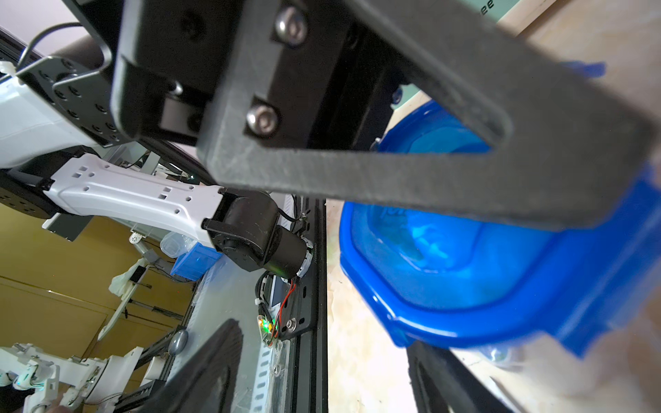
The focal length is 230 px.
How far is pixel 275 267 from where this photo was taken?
32.0 centimetres

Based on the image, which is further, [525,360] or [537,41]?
[537,41]

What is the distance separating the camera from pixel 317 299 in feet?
1.012

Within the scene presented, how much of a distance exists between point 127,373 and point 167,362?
0.252 m

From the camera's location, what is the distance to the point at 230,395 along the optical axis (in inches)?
3.27

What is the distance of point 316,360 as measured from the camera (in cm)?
26.2

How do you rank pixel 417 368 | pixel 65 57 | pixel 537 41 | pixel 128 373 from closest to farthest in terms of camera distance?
pixel 417 368 → pixel 65 57 → pixel 537 41 → pixel 128 373

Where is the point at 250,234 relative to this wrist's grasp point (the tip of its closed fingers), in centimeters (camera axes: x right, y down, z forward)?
(-8.5, -1.1, 17.7)

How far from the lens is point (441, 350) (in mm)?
76

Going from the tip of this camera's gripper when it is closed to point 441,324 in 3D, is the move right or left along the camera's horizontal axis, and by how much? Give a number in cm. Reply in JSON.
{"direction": "right", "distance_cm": 3.4}

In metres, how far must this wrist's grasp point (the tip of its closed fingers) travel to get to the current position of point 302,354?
0.225

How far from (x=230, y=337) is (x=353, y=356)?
0.632 feet

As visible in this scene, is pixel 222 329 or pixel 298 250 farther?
pixel 298 250

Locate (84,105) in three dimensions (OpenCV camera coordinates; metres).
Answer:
(-0.153, -0.056, 0.149)

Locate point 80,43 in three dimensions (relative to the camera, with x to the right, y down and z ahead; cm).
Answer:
(-15.0, -9.0, 14.3)

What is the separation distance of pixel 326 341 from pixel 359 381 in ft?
0.196

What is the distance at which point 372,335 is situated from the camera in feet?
0.752

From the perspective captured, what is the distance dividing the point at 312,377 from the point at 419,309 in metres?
0.243

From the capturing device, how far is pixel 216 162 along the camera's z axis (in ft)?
0.199

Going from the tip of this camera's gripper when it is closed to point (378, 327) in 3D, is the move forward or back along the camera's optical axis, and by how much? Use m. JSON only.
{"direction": "forward", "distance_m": 0.133}

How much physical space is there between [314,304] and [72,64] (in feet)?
0.968

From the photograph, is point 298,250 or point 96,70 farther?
point 298,250

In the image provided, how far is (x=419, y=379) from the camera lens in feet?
0.273

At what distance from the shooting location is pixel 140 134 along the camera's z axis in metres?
0.064

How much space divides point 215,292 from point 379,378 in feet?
1.713

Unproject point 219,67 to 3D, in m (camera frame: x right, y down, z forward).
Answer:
(-0.027, -0.032, 0.061)

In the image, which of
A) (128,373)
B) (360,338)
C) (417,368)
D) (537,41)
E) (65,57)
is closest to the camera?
(417,368)
